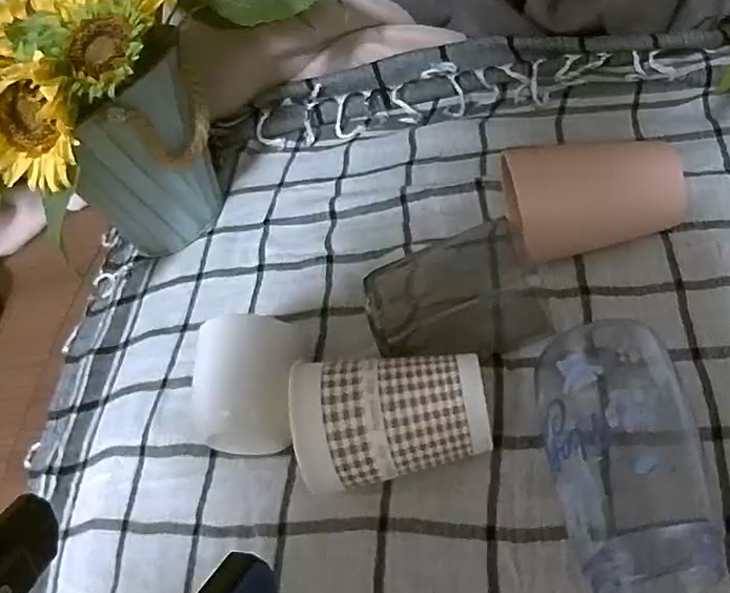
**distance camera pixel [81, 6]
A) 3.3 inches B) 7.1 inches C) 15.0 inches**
C

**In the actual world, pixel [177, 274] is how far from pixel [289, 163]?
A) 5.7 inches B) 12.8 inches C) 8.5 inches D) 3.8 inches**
A

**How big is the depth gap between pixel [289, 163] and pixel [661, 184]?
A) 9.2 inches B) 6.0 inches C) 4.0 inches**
A

